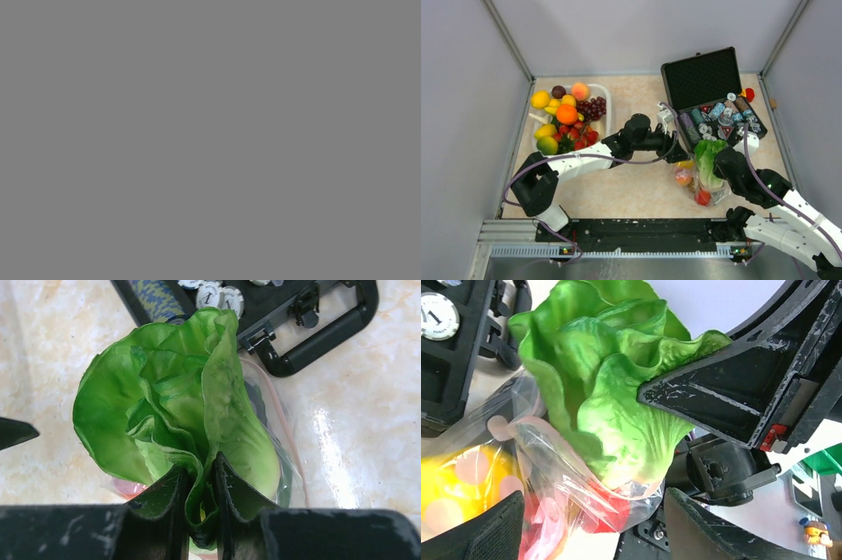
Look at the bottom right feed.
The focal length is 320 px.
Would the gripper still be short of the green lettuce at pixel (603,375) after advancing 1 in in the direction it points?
Yes.
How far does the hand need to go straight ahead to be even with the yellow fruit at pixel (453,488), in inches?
1.6 in.
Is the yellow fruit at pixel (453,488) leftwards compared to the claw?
Yes.
